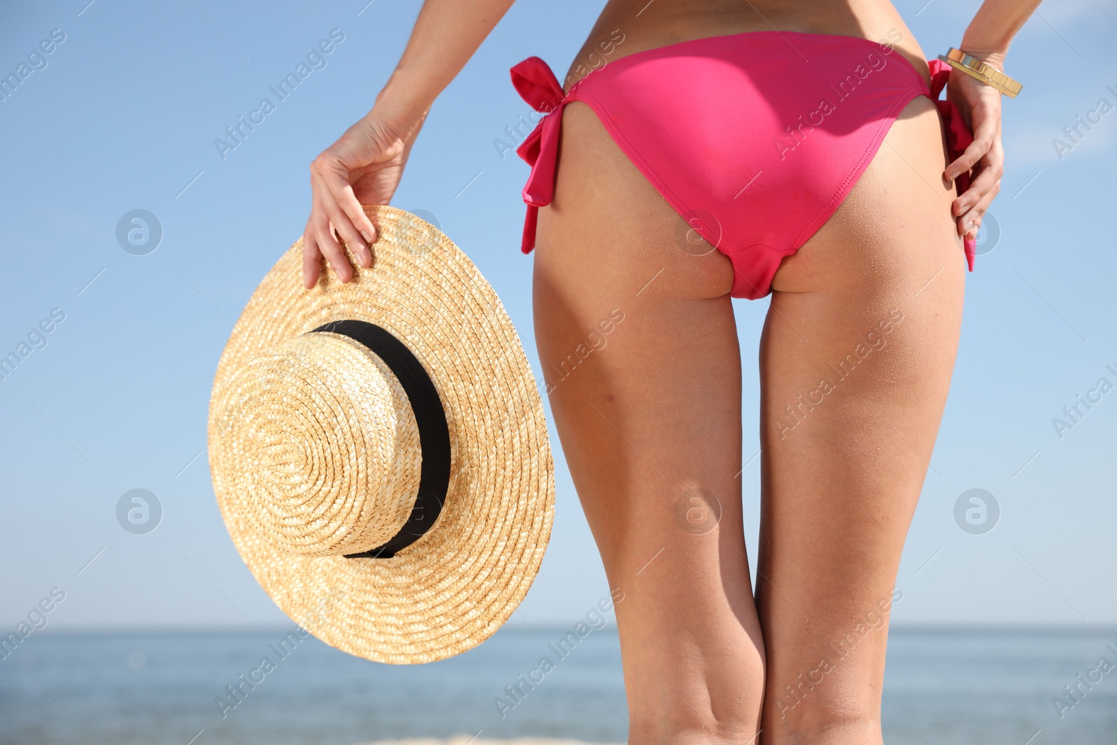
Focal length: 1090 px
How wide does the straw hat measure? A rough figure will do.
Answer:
about 16 in
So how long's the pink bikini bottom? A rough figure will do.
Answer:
about 12 in
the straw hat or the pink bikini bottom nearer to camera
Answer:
the pink bikini bottom
